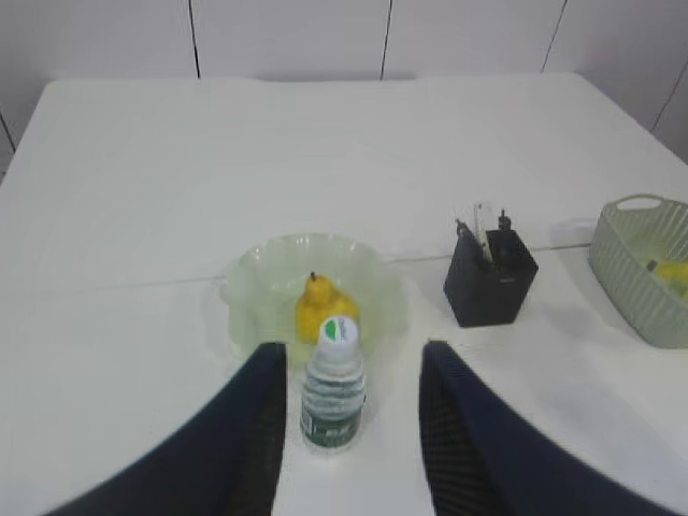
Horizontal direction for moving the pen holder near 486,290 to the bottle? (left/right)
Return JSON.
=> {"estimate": "left"}
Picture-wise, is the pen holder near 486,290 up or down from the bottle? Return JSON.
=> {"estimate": "up"}
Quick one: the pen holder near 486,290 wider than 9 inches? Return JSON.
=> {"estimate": false}
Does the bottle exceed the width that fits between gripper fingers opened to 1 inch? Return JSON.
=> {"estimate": true}
